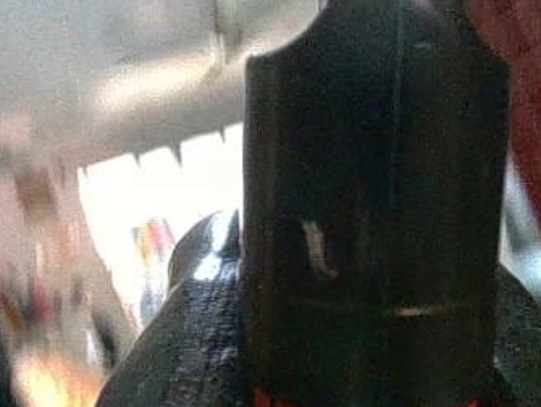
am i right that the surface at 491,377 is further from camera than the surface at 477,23 No
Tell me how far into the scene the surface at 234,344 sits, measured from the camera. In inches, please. Around 2.6 inches
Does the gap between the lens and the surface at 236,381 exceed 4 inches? No
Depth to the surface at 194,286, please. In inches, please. Around 2.8 inches
